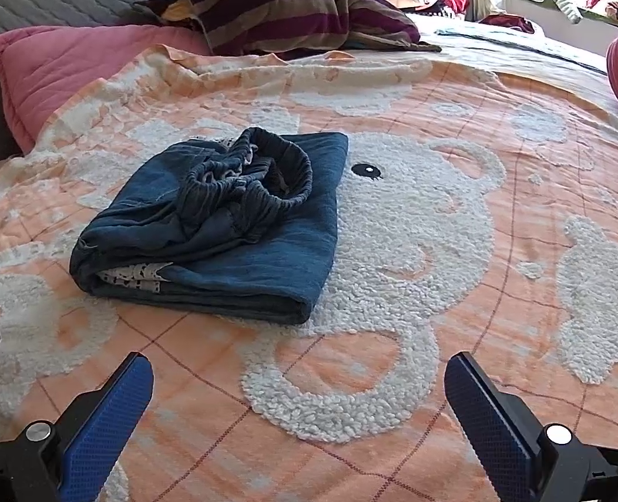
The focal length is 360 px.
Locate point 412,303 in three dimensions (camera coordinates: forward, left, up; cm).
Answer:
(21.8, -6.4, -3.3)

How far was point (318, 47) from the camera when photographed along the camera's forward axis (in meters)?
0.73

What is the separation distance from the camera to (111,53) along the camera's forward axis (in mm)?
575

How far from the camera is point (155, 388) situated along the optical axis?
0.585 feet

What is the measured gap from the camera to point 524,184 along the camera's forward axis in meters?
0.32

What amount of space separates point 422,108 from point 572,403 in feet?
1.43

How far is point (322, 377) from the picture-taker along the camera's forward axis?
18.0 cm

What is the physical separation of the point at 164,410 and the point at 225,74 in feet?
1.96

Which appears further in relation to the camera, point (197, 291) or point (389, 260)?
point (389, 260)

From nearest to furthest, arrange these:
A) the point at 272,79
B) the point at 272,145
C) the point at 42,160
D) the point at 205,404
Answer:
the point at 205,404 → the point at 272,145 → the point at 42,160 → the point at 272,79

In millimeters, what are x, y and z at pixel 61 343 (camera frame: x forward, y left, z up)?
(202, 171, -64)

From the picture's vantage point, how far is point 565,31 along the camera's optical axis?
1731mm

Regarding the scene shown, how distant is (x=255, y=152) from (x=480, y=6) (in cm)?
256.9

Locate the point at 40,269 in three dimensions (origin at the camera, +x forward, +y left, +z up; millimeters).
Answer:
(268, 247, -16)

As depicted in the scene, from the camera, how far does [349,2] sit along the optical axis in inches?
28.45

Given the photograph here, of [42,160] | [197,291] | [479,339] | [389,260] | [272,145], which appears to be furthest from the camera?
[42,160]

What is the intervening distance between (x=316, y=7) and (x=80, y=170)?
0.60m

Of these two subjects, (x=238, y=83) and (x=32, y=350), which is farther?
(x=238, y=83)

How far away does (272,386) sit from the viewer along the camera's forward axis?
17.7cm

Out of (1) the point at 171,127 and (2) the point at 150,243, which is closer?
(2) the point at 150,243

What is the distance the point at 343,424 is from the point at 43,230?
364 mm

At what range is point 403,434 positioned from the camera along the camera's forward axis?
0.498ft

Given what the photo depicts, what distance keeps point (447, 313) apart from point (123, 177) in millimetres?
389
